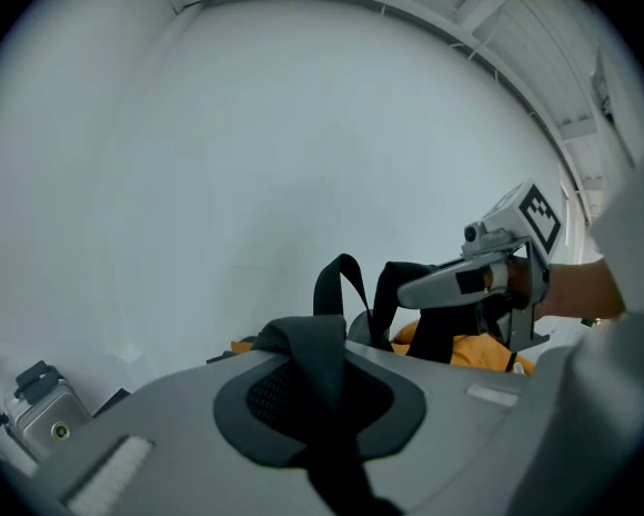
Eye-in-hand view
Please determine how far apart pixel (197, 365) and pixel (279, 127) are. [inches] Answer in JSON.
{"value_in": 45.1}

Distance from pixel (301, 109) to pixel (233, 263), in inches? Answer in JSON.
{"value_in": 26.7}

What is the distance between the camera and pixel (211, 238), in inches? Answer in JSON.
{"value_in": 22.7}

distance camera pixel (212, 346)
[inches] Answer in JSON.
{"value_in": 24.6}

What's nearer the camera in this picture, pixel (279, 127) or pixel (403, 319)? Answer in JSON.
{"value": "pixel (279, 127)"}

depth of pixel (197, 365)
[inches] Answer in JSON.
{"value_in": 24.7}

